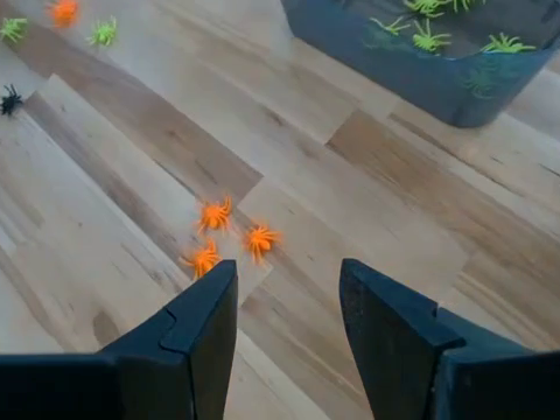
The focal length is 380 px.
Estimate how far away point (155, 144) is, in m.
0.302
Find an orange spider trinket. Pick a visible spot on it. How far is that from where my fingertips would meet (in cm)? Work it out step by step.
Where the fingertips would meet: pixel (294, 274), depth ~ 10.9 cm
Orange spider trinket: pixel (259, 239), depth ~ 25.8 cm
Ahead = object depth - fingertip depth = 25.8 - 10.9 = 14.9 cm
Right of the fingertips ~ -0.9 cm
Down from the fingertips ~ 0.2 cm
Distance = sqrt(ahead**2 + right**2 + down**2) = sqrt(14.9**2 + (-0.9)**2 + 0.2**2) = 14.9 cm
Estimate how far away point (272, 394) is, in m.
0.226
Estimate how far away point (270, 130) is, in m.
0.285
